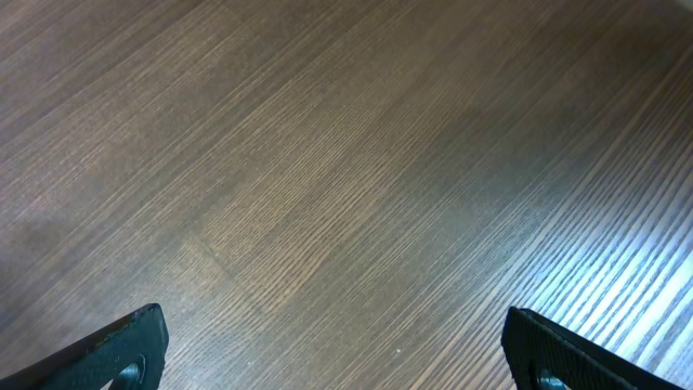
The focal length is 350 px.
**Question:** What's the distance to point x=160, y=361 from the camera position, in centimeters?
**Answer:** 9.2 centimeters

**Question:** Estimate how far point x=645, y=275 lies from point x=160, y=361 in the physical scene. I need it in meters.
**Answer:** 0.374 meters

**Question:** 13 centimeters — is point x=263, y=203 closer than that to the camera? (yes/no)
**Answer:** No

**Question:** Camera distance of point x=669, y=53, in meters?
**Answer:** 0.340 meters

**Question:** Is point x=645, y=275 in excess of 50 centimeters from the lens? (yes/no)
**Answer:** No

